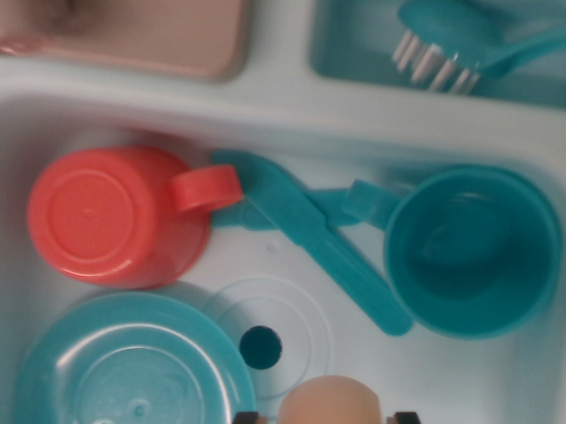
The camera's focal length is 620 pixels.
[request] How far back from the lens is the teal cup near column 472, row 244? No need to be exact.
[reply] About 25 cm
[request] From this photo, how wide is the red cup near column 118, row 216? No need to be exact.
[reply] About 6 cm
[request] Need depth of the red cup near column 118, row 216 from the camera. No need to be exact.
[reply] About 21 cm
